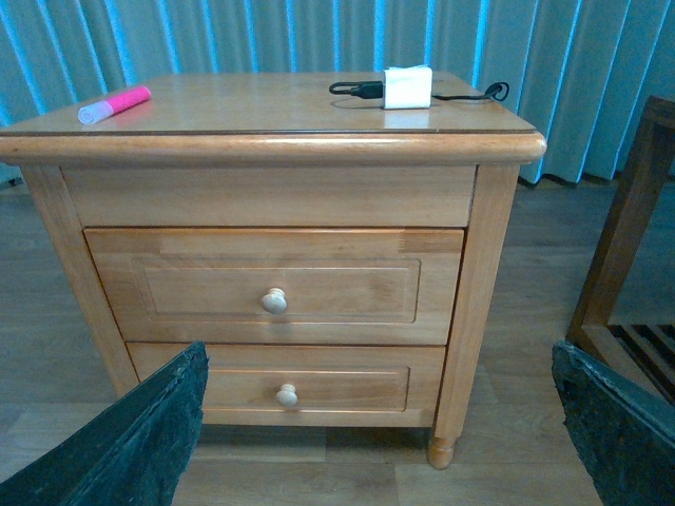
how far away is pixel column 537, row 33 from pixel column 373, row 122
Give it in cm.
121.0 cm
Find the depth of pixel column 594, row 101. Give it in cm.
130.8 cm
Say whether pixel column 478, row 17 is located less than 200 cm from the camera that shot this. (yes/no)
yes
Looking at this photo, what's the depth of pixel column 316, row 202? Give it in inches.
15.3 in
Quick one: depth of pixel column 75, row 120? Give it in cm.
39.8 cm
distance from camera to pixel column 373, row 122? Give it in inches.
14.7 in
